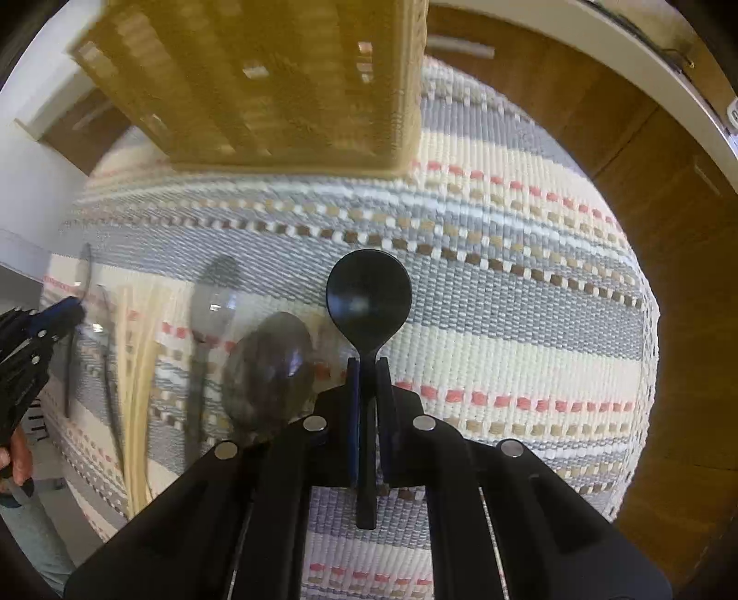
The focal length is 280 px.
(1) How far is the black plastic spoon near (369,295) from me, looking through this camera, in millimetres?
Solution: 128 millimetres
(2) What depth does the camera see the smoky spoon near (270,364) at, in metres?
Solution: 0.137 metres
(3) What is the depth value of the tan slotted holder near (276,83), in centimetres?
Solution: 9.0 centimetres
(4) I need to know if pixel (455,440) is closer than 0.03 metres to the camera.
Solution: no
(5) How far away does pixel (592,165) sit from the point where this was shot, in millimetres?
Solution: 284 millimetres
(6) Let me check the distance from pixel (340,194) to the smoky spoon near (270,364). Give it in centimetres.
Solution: 10.0 centimetres
